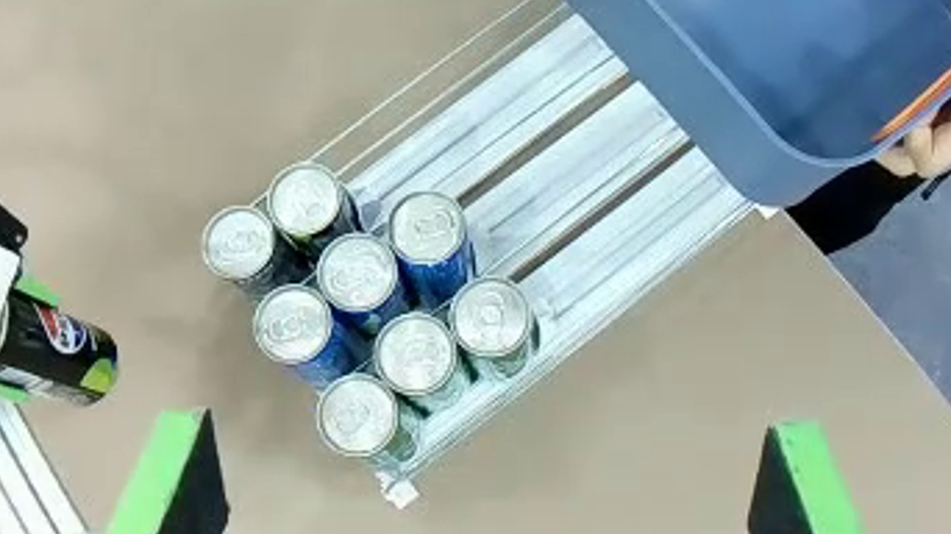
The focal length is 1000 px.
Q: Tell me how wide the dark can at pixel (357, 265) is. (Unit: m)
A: 0.050 m.
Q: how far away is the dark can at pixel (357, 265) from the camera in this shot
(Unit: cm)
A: 63.7 cm.
